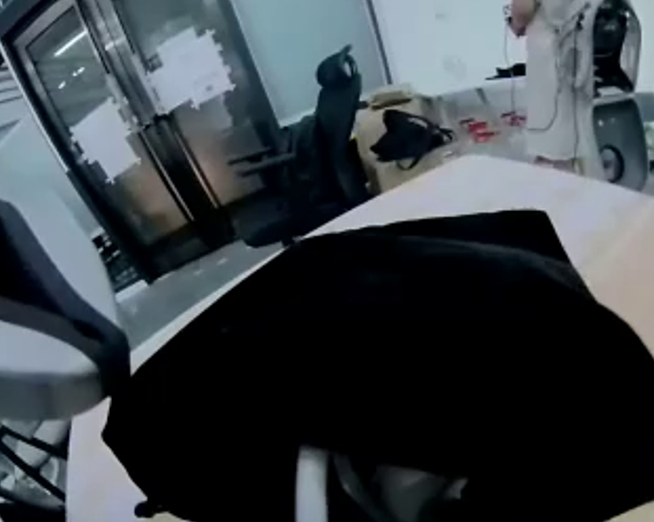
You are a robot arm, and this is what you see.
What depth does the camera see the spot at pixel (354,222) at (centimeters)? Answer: 43.9
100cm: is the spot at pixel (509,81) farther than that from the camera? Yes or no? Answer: yes
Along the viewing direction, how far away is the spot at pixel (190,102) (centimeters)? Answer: 237.4
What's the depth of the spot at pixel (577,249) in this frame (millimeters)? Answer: 240
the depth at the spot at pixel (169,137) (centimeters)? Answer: 247.9
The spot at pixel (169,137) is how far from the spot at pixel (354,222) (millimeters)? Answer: 2569
